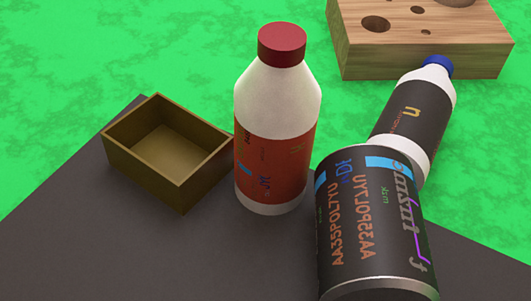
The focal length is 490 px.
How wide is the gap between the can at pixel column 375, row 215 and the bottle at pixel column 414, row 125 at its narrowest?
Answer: about 0.4cm
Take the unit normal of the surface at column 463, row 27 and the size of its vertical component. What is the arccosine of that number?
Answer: about 0 deg
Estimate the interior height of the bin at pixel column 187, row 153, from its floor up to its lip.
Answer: about 3.7cm
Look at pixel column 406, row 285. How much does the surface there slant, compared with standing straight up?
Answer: about 43 deg
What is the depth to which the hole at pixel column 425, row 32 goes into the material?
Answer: about 0.4cm
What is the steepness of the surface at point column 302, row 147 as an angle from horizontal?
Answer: about 90 deg
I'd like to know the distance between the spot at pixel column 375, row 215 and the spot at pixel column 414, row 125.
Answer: about 11.3cm
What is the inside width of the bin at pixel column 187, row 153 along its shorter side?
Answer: about 5.9cm
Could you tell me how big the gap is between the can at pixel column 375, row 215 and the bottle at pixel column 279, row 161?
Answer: about 0.5cm
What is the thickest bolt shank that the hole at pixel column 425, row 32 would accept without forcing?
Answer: about 1.0cm
